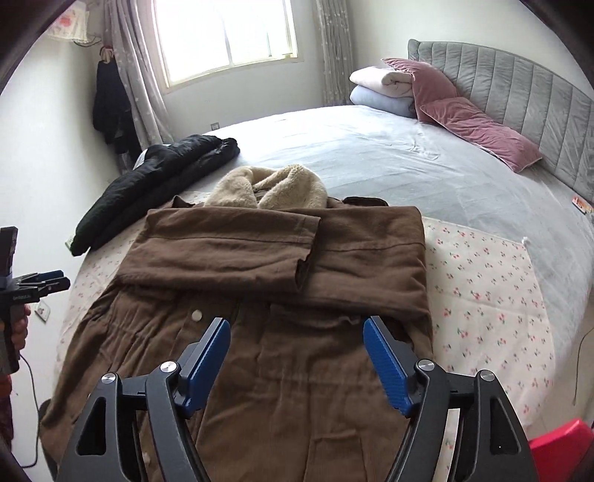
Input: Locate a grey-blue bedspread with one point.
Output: 408,159
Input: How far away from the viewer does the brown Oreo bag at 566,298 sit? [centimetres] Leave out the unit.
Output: not visible
